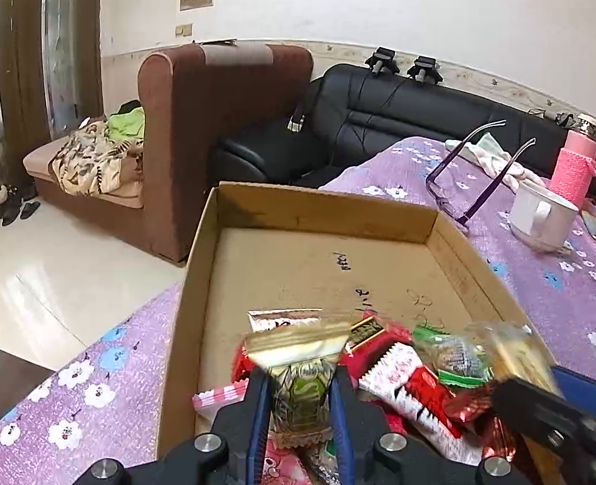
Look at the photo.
### Quick one: depth of the small gold-and-green foil snack packet at (x=300, y=374)? Reply in plain English.
Somewhere near 0.1 m.

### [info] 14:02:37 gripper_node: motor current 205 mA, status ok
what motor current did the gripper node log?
it logged a motor current of 205 mA.

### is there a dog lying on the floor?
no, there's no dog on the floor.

### Checking: how far is point (x=424, y=146) from the shallow brown cardboard box at (x=319, y=211)? Reply in plain English.
Just about 0.4 m.

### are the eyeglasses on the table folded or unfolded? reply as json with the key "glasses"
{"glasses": "unfolded"}

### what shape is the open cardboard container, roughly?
a shallow rectangle

### Are the camera and the shallow brown cardboard box at (x=319, y=211) more than 0.1 m apart? (yes/no)
yes

